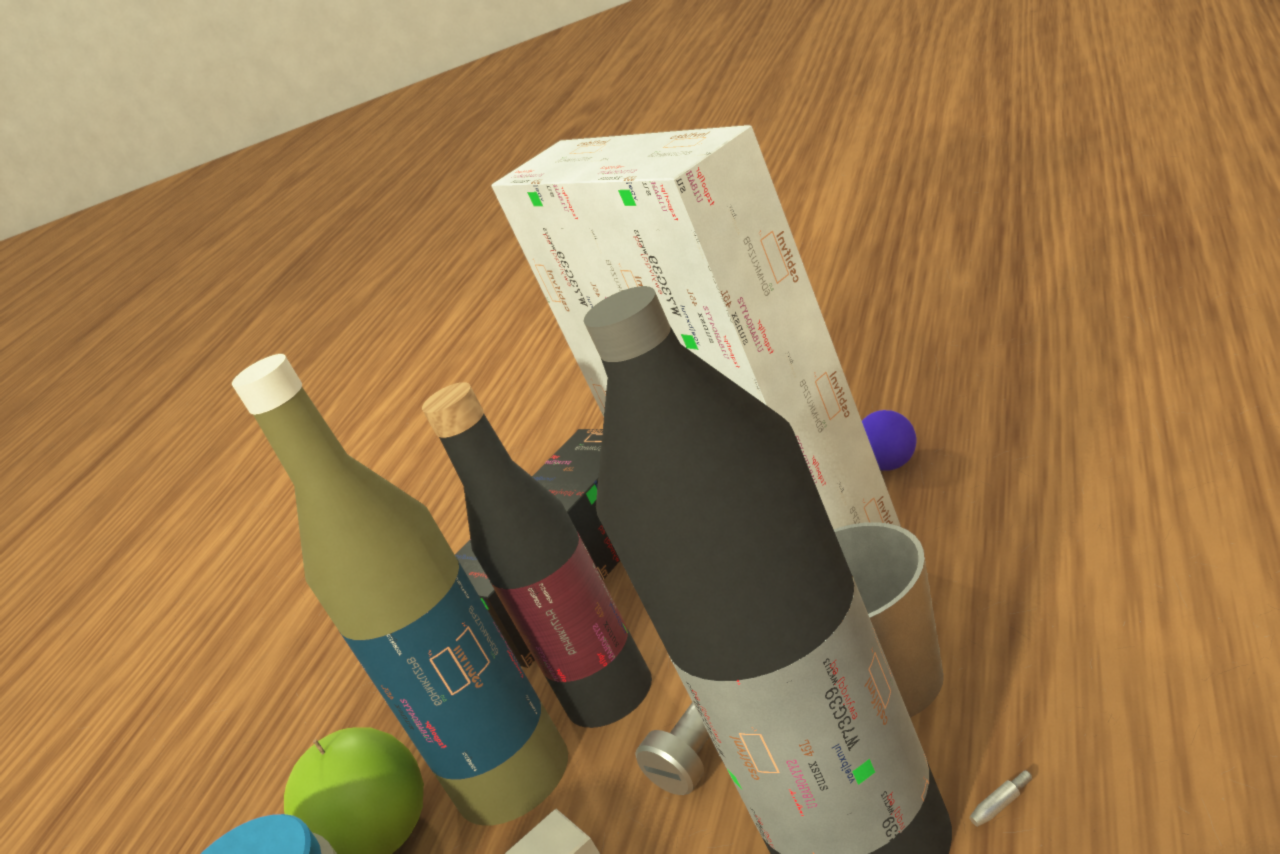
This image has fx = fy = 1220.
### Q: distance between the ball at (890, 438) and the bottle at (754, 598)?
38.9 cm.

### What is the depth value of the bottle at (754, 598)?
48.3 cm.

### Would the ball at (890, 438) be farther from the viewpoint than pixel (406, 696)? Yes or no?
Yes.

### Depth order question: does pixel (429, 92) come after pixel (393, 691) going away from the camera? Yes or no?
Yes.

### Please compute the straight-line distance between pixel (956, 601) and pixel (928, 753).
11.8 cm.

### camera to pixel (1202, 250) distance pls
95.7 cm.

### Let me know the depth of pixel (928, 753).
63.9 cm.

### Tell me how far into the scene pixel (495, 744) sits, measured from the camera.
70.0 cm.

